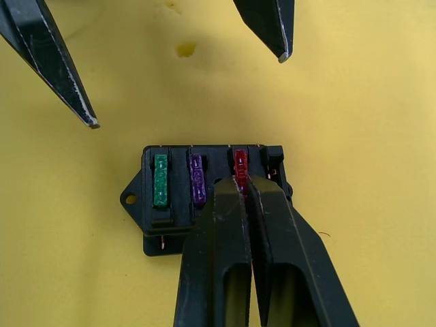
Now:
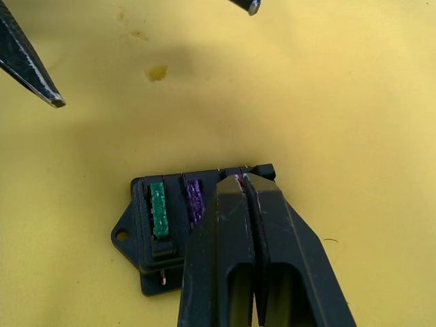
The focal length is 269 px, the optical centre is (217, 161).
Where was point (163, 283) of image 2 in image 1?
[162, 248]
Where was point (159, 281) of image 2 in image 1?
[159, 245]
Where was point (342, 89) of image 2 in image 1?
[348, 104]
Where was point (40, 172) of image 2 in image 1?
[67, 132]
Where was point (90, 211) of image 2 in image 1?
[108, 174]
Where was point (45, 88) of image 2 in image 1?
moved
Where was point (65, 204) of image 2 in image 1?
[87, 164]
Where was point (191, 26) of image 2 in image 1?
[221, 16]
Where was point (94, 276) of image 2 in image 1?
[106, 232]
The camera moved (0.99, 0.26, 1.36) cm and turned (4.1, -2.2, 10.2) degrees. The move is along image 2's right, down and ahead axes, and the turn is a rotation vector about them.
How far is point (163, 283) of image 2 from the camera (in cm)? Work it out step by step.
Same point in image 1: (162, 248)
Lens distortion: small
With the camera's turn undone = (162, 248) rotated by (-4.1, 2.2, -10.2) degrees = (190, 277)
Disparity in x = 190 − 163 = 27 px
Pixels from centre = 190 − 217 = -27 px
Depth = (focal length × move right − pixels from centre × move ahead) / disparity = (269 × 0.99 − (-27) × 1.36) / 27 = (266.31 − (-36.72)) / 27 = 303.03 / 27 = 11.2 cm
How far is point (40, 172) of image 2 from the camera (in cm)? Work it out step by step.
Same point in image 1: (67, 132)
Lens distortion: small
With the camera's turn undone = (67, 132) rotated by (-4.1, 2.2, -10.2) degrees = (79, 177)
Disparity in x = 79 − 40 = 39 px
Pixels from centre = 79 − 217 = -138 px
Depth = (focal length × move right − pixels from centre × move ahead) / disparity = (269 × 0.99 − (-138) × 1.36) / 39 = (266.31 − (-187.68)) / 39 = 453.99 / 39 = 11.6 cm
